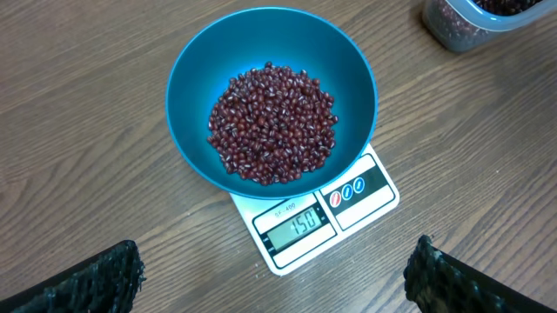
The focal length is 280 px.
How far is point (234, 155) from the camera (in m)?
0.263
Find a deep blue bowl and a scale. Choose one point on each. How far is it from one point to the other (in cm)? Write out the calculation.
Deep blue bowl: pixel (283, 36), depth ≈ 27.1 cm
Scale: pixel (298, 225), depth ≈ 27.9 cm
Difference across the image ≈ 18.5 cm
Depth difference = 27.9 − 27.1 = 0.8 cm
Distance = √(difference across the image² + depth difference²) = √(18.5² + 0.8²) = 18.5 cm
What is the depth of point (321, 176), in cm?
25.1
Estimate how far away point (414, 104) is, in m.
0.338
